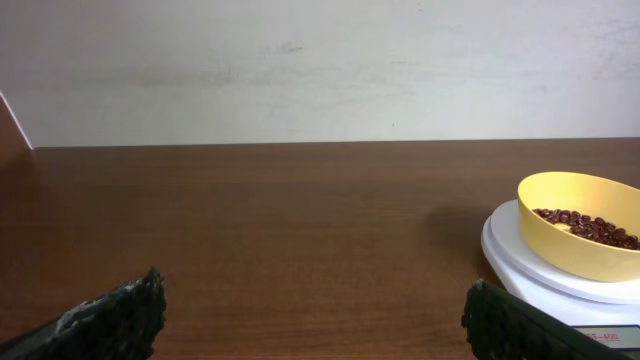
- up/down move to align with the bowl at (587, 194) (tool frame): down 8.3 centimetres
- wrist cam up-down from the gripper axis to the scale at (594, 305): down 13.4 centimetres
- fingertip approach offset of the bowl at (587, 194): 21.5 centimetres
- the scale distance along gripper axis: 12.0 centimetres
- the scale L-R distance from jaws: right 22.4 centimetres
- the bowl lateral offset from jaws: right 26.9 centimetres
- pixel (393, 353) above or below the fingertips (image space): below
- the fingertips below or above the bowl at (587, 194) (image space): below
